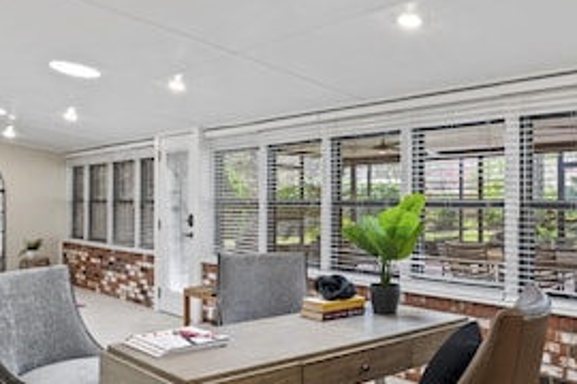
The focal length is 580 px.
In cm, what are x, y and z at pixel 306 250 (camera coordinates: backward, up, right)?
(-546, -55, 21)

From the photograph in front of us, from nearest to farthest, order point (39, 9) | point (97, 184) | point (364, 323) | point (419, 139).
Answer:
1. point (364, 323)
2. point (39, 9)
3. point (419, 139)
4. point (97, 184)

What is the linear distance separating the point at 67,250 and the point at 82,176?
3.98 ft

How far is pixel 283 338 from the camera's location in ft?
7.74

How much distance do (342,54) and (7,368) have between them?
2.34 metres

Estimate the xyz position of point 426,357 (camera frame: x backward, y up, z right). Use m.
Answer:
(-2.47, -0.72, 0.62)

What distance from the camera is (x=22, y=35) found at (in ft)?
13.2

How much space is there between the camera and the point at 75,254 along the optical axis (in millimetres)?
9665

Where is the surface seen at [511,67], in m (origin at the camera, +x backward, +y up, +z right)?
(-3.28, 0.75, 1.34)

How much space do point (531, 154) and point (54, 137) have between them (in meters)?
6.97

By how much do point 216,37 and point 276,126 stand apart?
2.14 meters

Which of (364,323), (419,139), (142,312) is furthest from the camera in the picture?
(142,312)

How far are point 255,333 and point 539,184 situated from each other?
2.14 metres

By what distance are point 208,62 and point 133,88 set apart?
1241 millimetres

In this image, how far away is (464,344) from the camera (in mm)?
1900

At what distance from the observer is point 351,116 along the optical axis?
188 inches

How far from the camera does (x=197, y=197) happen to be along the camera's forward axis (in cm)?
660

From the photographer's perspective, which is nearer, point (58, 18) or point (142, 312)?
point (58, 18)

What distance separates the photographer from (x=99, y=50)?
410 cm

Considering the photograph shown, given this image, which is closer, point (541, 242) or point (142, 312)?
point (541, 242)

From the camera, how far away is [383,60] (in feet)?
11.5

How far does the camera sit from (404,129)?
4369 mm

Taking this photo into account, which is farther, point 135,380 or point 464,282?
point 464,282
